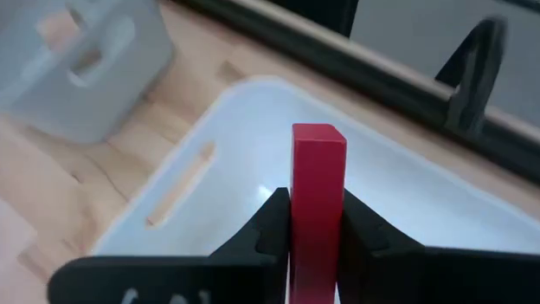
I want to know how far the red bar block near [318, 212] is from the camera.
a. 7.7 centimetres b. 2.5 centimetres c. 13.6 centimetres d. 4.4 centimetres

a

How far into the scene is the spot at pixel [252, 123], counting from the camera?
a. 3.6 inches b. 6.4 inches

b

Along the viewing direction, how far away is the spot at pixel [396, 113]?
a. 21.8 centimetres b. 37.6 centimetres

a

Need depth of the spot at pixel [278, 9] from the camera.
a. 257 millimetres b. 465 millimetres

a

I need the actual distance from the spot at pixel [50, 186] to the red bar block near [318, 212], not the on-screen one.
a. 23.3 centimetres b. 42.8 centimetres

a

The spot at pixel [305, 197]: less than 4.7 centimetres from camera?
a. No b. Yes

a

